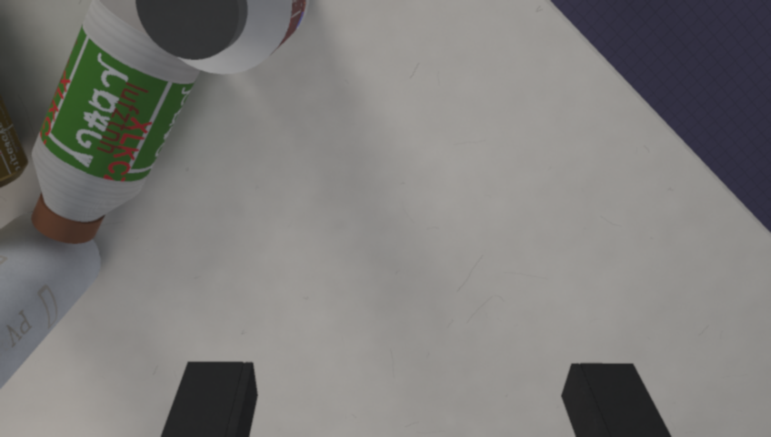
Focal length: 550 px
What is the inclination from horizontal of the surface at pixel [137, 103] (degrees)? 29
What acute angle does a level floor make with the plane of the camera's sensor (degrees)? 25
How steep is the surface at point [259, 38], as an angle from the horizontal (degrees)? 60
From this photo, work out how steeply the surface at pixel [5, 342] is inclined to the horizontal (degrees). 90
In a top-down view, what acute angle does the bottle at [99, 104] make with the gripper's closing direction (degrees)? 59
